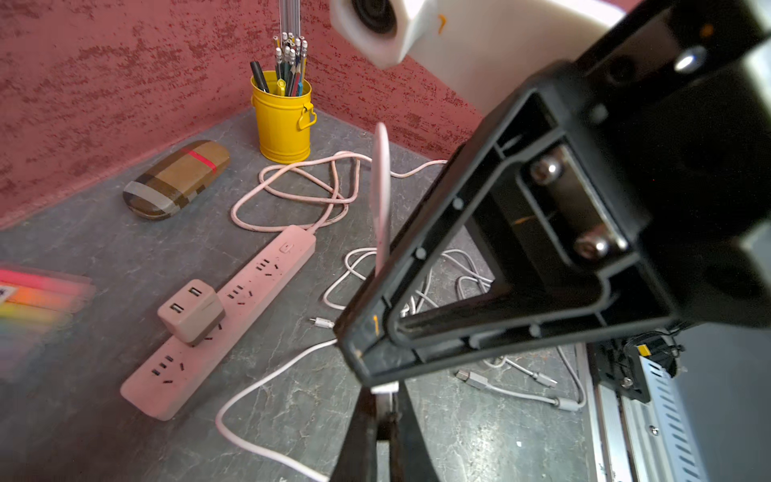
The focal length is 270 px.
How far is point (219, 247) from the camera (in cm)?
36.4
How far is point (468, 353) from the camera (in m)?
0.07
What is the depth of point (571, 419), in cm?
31.8
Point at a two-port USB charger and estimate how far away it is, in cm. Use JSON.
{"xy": [191, 310], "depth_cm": 23.4}
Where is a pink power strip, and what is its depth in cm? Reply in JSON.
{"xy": [249, 288], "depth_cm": 30.7}
